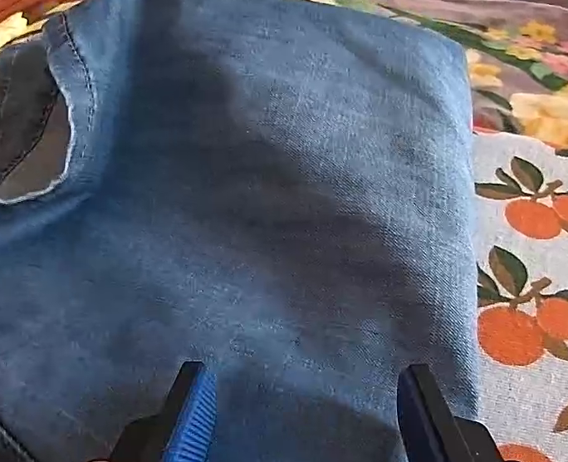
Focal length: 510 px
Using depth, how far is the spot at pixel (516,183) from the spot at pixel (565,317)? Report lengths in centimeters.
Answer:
8.6 centimeters
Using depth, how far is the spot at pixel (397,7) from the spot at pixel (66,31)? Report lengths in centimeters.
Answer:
103.8 centimeters
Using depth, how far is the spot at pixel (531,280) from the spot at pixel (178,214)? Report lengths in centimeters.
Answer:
15.1 centimeters
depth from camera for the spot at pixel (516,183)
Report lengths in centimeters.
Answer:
Somewhere near 25.3 centimeters.
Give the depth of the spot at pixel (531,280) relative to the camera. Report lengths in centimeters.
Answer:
20.8 centimeters or so.
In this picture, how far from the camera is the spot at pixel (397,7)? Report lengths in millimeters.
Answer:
1132 millimeters.
